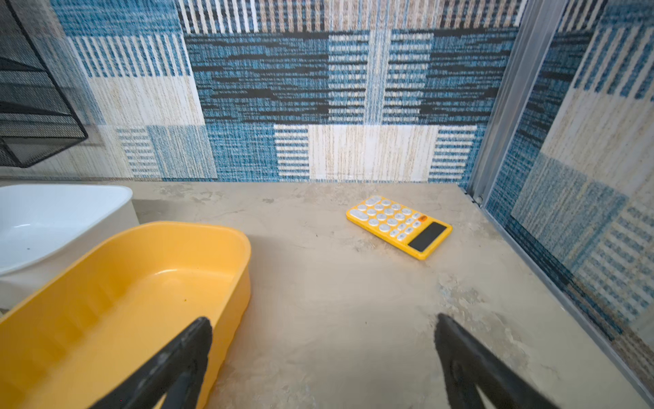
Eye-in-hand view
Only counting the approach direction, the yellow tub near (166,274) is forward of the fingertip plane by 153 mm.
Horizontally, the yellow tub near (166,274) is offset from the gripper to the left.
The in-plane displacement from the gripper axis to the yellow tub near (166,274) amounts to 188 mm to the left and 113 mm down.
